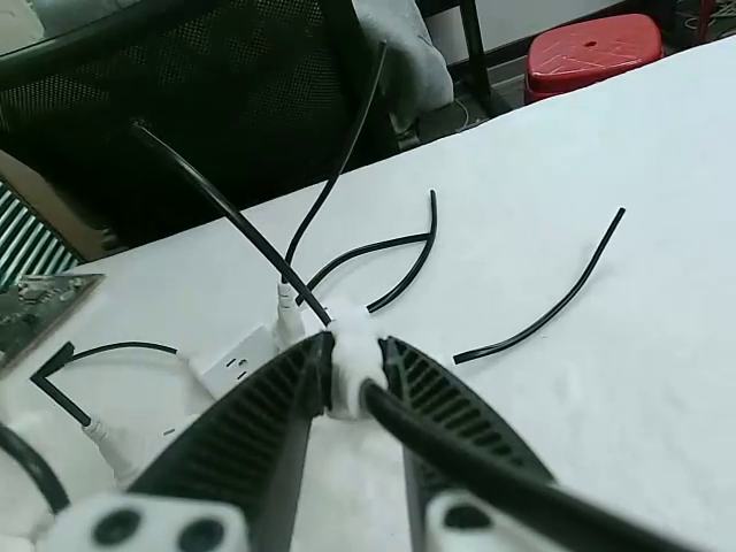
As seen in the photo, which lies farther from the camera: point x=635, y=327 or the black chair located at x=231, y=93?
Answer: The black chair located at x=231, y=93, I'd say.
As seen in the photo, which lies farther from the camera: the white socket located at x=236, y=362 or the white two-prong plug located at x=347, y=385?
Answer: The white socket, I'd say.
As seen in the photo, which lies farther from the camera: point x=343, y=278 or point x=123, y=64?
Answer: Point x=123, y=64, I'd say.
